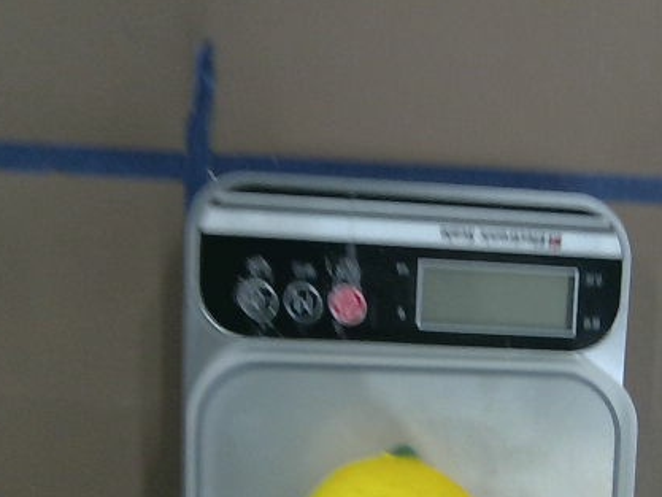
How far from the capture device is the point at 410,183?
0.882 ft

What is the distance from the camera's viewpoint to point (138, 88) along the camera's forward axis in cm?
26.5

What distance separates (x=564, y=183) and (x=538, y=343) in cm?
6.6

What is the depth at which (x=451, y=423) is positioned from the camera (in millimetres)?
234

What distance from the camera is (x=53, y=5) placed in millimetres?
263

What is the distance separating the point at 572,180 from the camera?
26.9 cm

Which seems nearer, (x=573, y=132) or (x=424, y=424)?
(x=424, y=424)

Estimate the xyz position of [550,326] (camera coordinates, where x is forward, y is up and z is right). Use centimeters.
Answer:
(23.8, -2.6, 7.2)

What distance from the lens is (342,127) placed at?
10.57 inches

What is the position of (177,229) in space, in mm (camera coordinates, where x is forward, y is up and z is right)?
(265, 7, -54)

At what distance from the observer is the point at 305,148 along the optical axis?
268 millimetres

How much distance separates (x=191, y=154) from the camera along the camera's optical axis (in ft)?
0.874

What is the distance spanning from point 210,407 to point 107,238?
0.073 meters

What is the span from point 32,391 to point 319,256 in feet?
0.378

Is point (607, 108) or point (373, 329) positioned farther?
point (607, 108)

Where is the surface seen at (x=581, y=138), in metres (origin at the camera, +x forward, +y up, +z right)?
(0.269, 0.041, 0.093)

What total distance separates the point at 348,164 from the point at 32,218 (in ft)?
0.365

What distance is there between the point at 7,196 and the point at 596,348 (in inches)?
8.17

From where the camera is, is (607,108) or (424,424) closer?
(424,424)

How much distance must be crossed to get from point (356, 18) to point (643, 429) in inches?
7.31

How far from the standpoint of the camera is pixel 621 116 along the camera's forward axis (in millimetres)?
270
